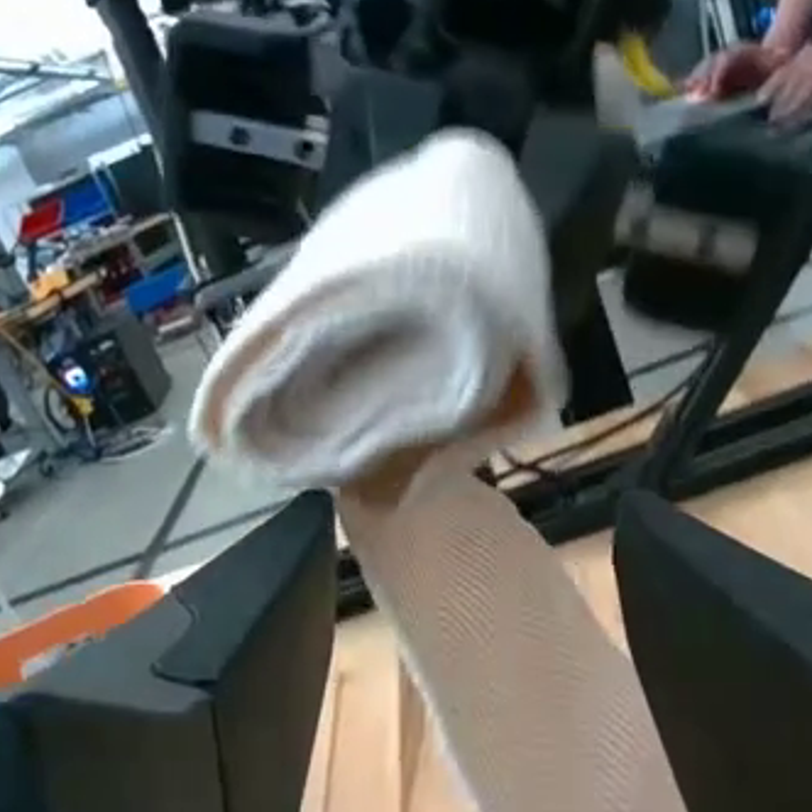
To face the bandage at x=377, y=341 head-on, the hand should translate 1 cm left and 2 cm up.
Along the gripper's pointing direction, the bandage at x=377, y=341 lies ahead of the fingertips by 1 cm.
